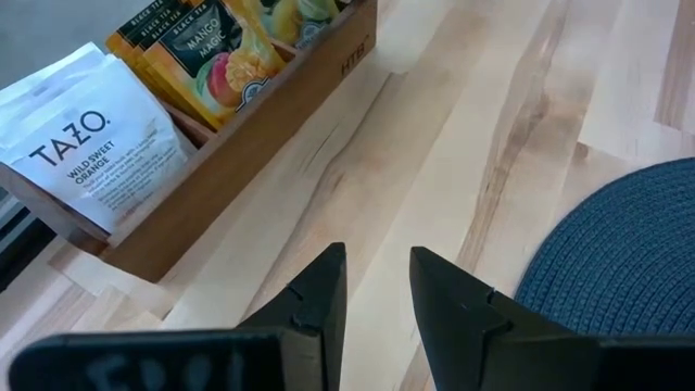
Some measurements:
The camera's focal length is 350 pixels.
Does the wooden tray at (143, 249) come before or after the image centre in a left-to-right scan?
Before.
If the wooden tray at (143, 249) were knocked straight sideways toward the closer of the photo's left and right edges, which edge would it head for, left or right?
Left.
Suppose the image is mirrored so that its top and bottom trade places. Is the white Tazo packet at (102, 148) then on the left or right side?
Left.
